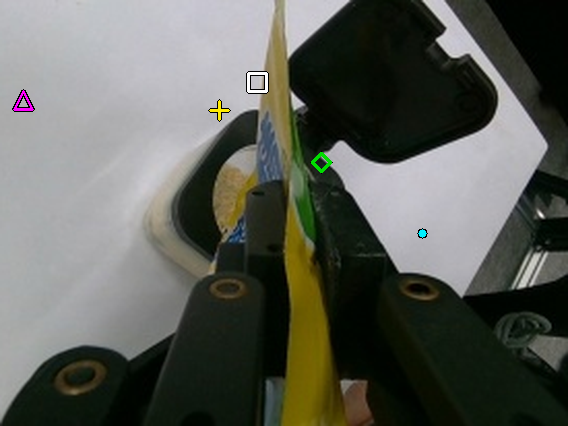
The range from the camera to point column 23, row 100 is 23.7 centimetres.
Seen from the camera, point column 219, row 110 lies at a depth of 29.4 centimetres.
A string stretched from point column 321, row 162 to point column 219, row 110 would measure 9.7 centimetres.
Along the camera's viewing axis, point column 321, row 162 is 23.1 centimetres out.
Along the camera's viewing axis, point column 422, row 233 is 37.0 centimetres out.
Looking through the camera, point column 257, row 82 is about 31.0 centimetres away.
